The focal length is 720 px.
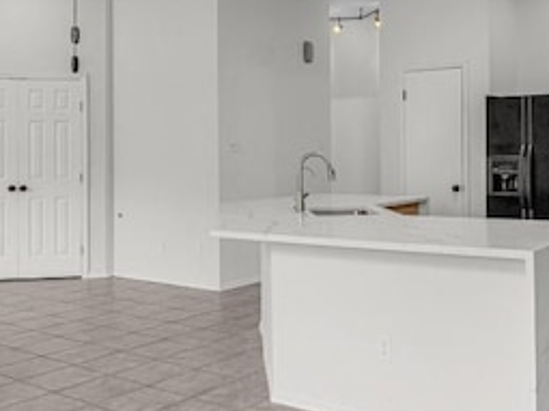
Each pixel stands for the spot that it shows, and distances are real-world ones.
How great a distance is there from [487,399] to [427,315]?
42 cm

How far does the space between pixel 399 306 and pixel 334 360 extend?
0.49 metres

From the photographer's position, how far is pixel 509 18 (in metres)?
6.37

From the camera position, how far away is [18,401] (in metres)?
4.06

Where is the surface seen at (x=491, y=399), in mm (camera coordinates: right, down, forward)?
(906, 800, 2931)

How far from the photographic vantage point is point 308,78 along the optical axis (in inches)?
303

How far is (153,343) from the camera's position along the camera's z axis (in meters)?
5.06

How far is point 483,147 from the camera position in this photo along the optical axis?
614 cm

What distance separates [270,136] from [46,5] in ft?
8.72

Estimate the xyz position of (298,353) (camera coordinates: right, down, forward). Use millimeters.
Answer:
(134, 731, 3638)

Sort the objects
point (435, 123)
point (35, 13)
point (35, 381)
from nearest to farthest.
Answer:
point (35, 381) < point (435, 123) < point (35, 13)

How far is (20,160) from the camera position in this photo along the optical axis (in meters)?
7.67

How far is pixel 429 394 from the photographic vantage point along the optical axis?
3132 millimetres

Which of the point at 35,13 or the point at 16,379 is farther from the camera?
the point at 35,13

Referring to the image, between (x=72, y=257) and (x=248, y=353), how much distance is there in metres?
3.66

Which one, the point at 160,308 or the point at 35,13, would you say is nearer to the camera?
the point at 160,308

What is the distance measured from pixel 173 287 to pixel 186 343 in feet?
6.91

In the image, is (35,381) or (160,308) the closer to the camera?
(35,381)

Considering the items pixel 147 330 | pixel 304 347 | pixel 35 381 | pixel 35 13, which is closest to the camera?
pixel 304 347

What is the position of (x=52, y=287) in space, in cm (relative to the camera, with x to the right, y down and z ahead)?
(-209, 77, 736)

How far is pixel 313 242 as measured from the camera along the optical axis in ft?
10.6

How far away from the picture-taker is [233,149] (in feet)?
22.4

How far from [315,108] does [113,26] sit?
7.43 ft
